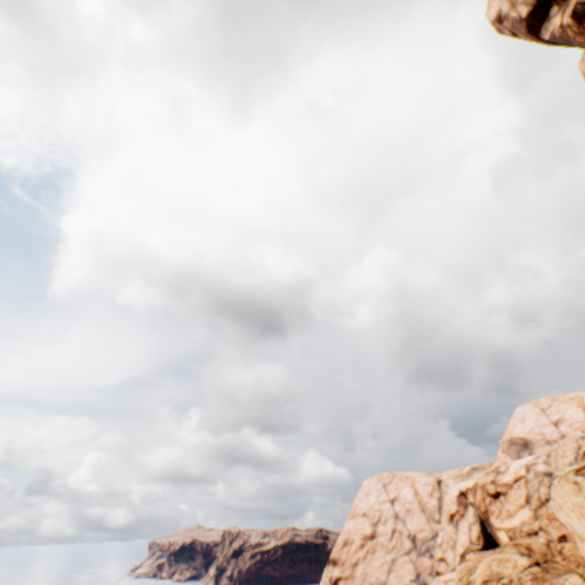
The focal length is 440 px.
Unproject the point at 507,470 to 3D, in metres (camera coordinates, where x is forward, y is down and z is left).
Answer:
(71.64, 27.64, -33.89)

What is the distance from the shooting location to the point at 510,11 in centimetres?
763

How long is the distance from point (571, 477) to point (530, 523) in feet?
59.0

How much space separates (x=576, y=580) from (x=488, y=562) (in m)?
9.55

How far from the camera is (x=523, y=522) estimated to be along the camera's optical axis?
65278 mm

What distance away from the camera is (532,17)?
23.6 feet

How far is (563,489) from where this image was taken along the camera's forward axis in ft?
171

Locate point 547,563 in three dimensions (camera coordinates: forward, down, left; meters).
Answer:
(54.50, 31.80, -30.16)

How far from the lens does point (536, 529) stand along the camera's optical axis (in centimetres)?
5892

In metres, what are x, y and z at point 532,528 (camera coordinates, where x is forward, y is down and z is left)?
(59.65, 30.34, -31.21)

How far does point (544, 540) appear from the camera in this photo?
5710cm

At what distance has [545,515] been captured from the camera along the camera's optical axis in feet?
209

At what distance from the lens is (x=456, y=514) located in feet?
255

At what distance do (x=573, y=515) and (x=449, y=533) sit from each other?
32.9m

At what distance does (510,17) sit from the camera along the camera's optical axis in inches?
302

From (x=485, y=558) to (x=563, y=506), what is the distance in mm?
14430
